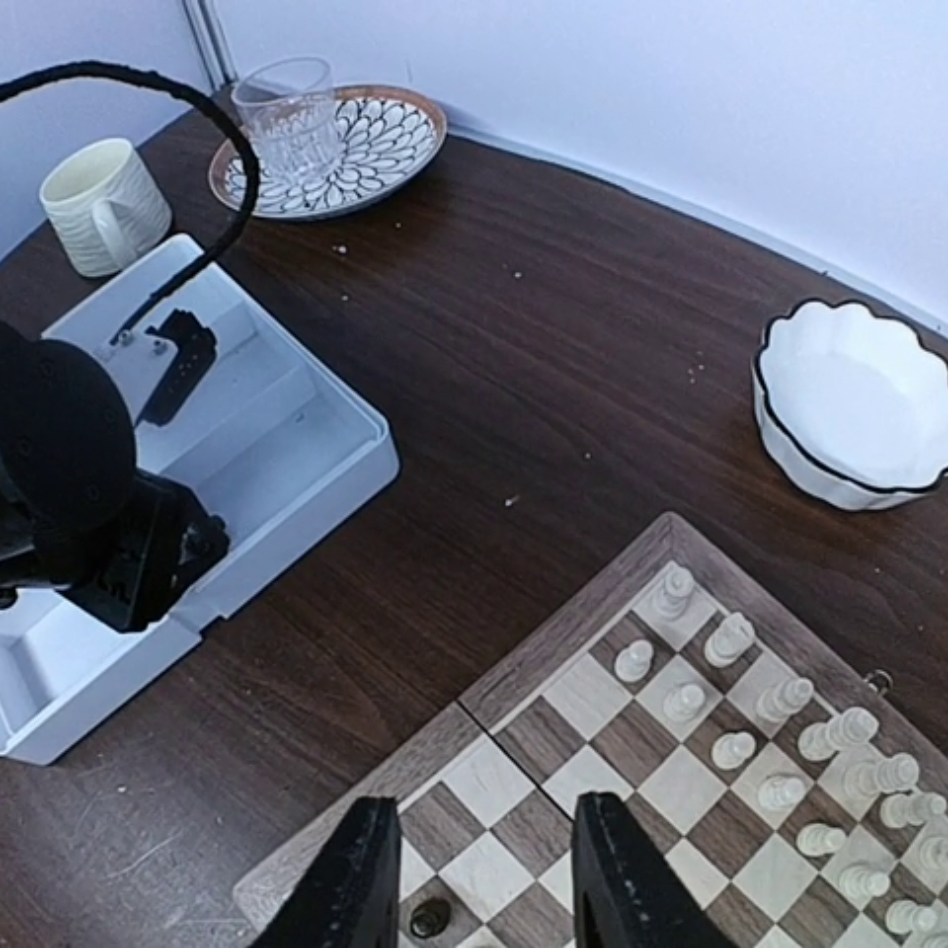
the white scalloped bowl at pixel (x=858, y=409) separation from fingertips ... 15.0 in.
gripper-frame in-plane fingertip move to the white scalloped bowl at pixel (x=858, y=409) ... Right by 9.3 in, then down by 1.1 in.
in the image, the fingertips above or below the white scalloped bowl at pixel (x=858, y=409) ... Below.
